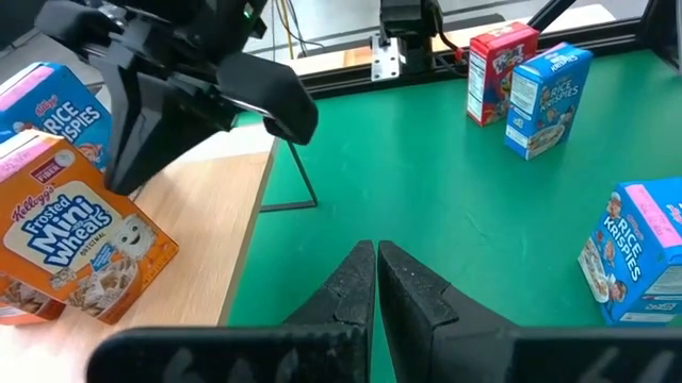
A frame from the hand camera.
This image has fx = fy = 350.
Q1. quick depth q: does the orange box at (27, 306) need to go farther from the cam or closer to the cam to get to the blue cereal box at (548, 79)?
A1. Farther

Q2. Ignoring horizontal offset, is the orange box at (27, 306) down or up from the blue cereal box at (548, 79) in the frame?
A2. Down

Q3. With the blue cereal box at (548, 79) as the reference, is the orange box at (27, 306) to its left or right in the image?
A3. Left

